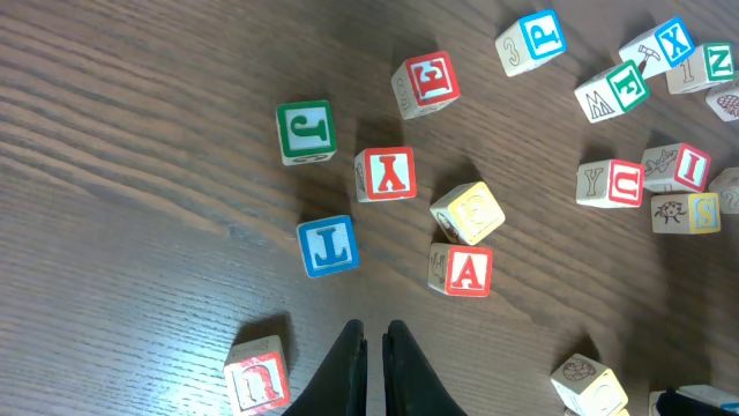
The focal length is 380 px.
From this photo, how wide is the blue-lettered wooden cube located at [328, 247]?
[a] 6.1 cm
[b] 3.0 cm
b
From the camera, how far is the blue-lettered wooden cube located at [328, 247]?
[a] 35.6 cm
[b] 21.0 cm
b
